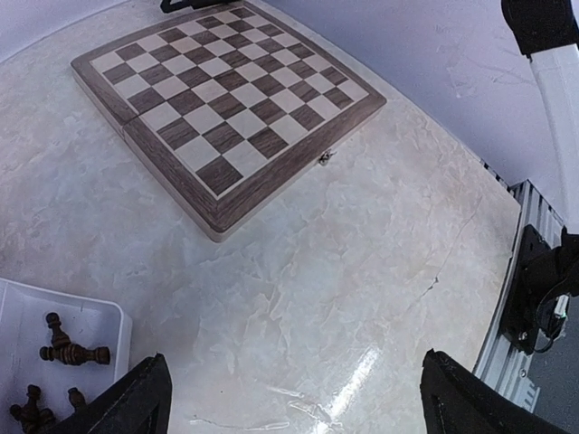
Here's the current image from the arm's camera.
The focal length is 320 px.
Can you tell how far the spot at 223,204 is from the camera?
Around 262 mm.

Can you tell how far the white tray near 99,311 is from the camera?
Around 207 mm.

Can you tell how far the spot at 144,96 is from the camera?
Around 300 mm.

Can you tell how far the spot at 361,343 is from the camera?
Around 261 mm.

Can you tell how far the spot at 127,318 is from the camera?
Around 206 mm.

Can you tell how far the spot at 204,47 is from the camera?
Around 367 mm.

